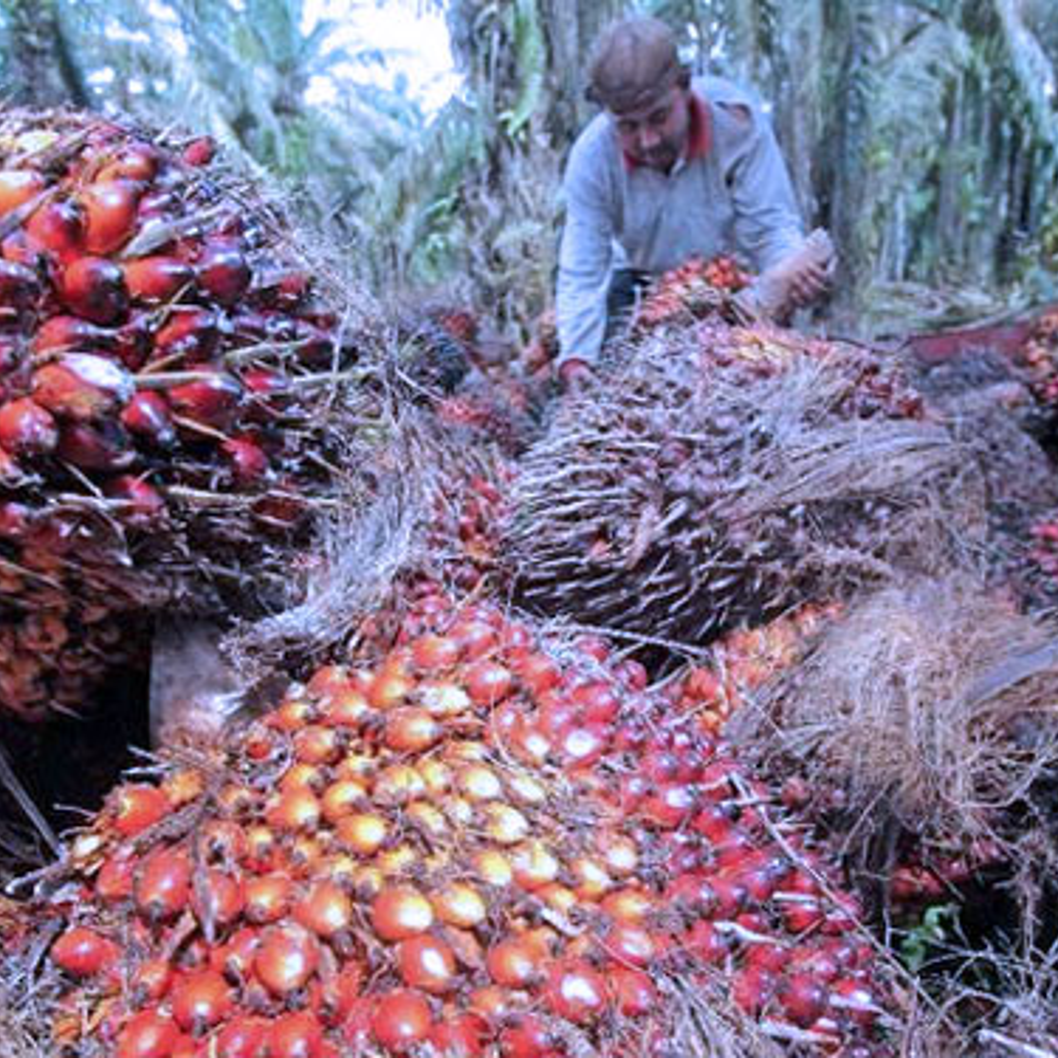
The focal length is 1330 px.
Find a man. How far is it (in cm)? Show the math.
Position in the image: (670, 190)
Edges: (588, 373), (672, 32)
Size in pixels = √((672 − 588)² + (373 − 32)²) = 351 px
Actual size ≈ 81.3 cm
Distance = focal length × actual size / size in pixels = 1330 × 81.3 / 351 = 308.1 cm
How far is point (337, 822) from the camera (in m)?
1.331
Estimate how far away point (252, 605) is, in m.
1.502
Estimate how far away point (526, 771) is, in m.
1.383
